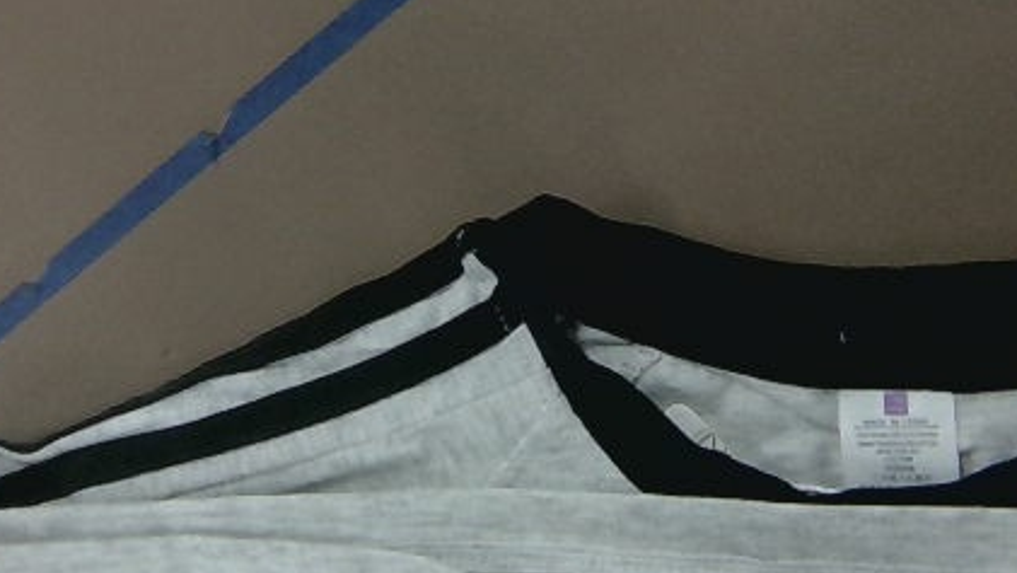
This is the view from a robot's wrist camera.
how wide the small white label at (899,433) is? Roughly is fine. Don't use digits.
One inch
